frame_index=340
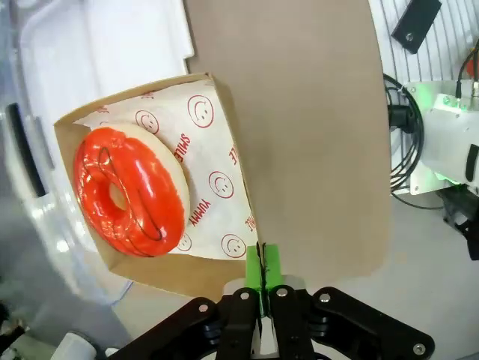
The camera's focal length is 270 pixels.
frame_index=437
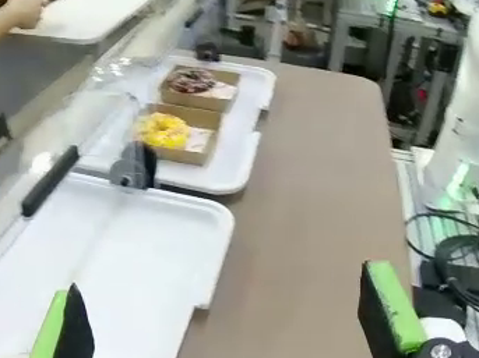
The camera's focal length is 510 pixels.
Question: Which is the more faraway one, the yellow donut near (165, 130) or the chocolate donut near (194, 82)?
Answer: That's the chocolate donut.

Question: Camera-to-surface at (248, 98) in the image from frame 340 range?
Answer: Roughly 359 mm from the viewpoint.

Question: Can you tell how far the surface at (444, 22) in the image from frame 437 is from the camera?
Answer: Somewhere near 2268 mm.

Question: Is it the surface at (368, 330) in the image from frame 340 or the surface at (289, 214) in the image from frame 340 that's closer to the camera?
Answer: Looks like the surface at (368, 330) in the image from frame 340.

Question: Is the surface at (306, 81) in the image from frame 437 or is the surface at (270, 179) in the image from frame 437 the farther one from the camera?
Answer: The surface at (306, 81) in the image from frame 437 lies farther out.

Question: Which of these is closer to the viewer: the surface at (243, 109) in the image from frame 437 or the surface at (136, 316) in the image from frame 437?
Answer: That's the surface at (136, 316) in the image from frame 437.

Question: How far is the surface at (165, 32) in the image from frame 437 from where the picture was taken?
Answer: Somewhere near 781 mm.

